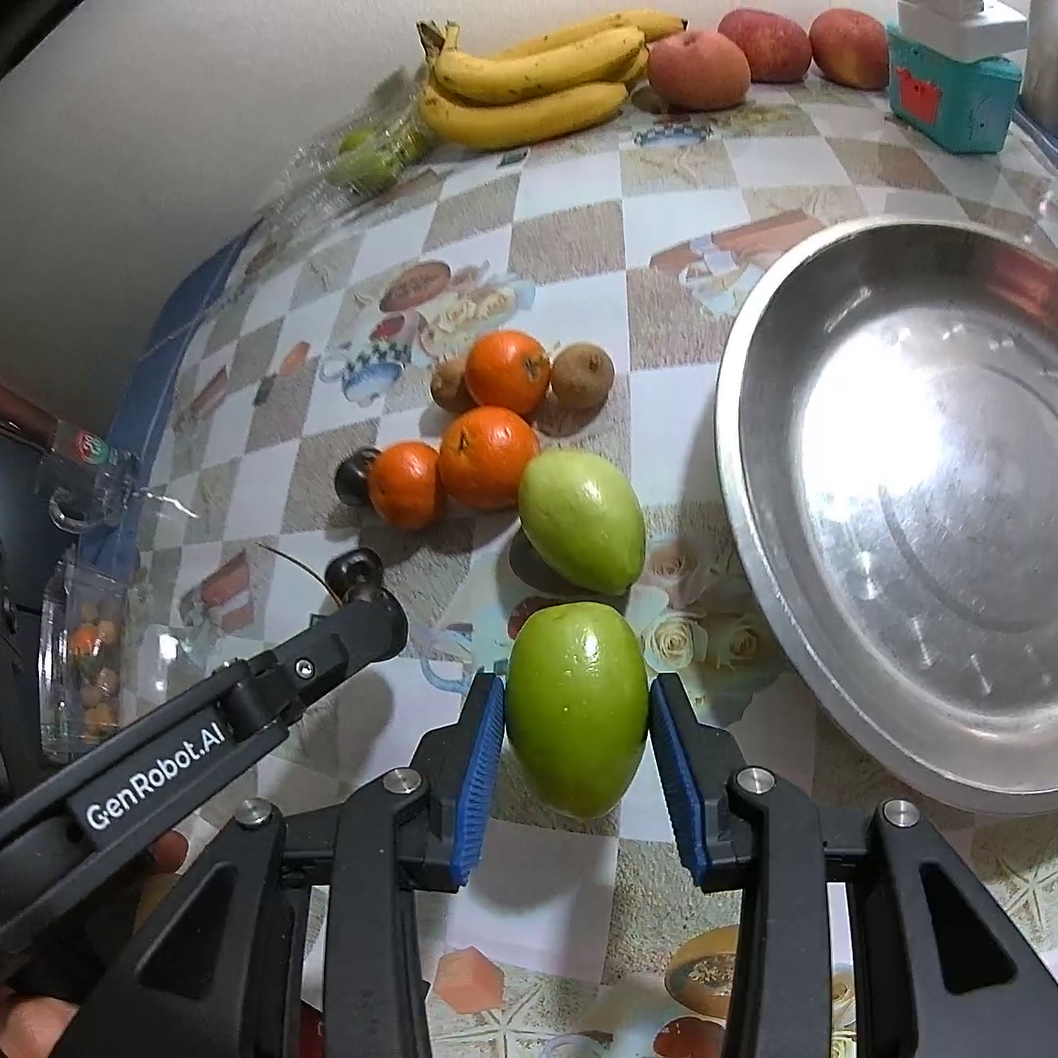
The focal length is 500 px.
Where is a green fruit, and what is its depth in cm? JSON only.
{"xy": [580, 512], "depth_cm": 15.5}
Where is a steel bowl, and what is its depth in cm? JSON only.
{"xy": [964, 494], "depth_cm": 14.4}
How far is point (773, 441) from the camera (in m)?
0.159
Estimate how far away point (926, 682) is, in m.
0.135
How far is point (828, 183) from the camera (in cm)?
18.8
